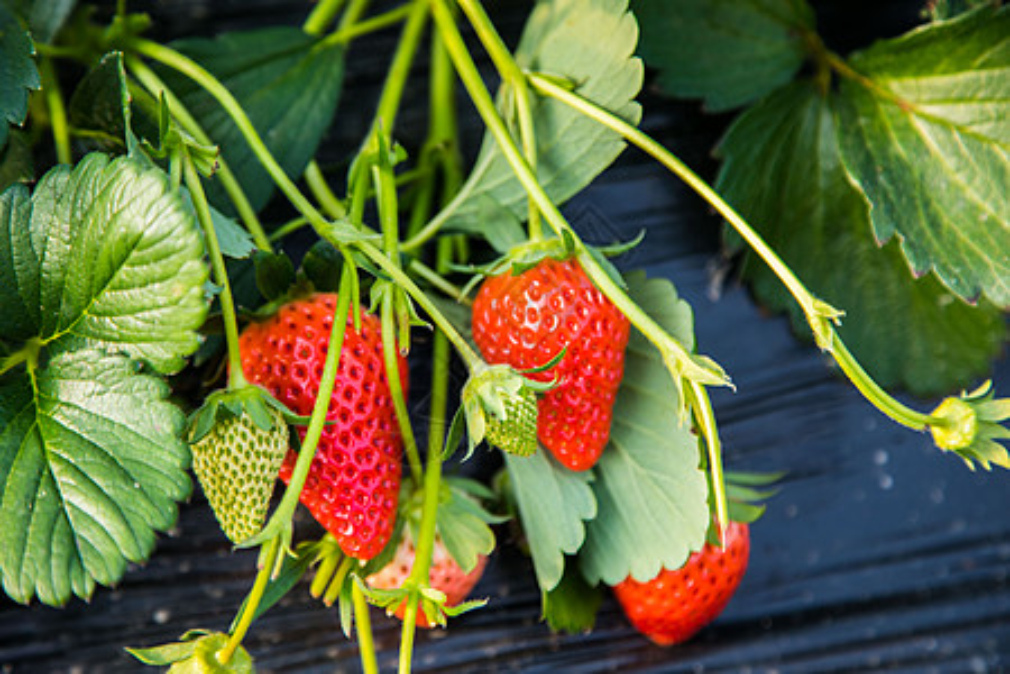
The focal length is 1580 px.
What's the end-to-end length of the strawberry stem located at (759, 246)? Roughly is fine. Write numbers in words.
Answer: nine centimetres
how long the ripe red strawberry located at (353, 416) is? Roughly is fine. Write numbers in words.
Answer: five centimetres
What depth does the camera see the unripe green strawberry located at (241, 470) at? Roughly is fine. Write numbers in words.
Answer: twenty-six centimetres
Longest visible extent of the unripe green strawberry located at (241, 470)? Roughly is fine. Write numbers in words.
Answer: two centimetres
